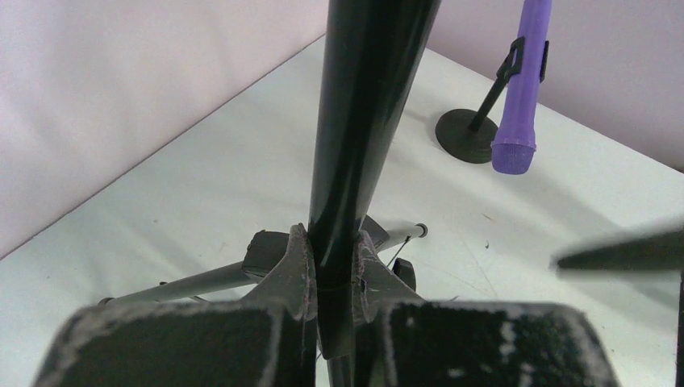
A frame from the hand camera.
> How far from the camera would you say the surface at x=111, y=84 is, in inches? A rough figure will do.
Roughly 15in
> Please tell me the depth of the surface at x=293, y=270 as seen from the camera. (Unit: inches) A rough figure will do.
Roughly 4in
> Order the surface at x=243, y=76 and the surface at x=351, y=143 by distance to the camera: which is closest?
The surface at x=351, y=143
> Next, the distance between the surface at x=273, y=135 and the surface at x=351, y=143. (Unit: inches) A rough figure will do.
Roughly 19in
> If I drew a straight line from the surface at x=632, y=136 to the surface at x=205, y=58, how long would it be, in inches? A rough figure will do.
Roughly 30in
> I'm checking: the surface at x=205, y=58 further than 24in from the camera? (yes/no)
No
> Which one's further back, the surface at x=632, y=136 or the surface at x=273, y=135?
The surface at x=632, y=136
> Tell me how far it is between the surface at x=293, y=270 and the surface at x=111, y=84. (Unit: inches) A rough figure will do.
Roughly 16in
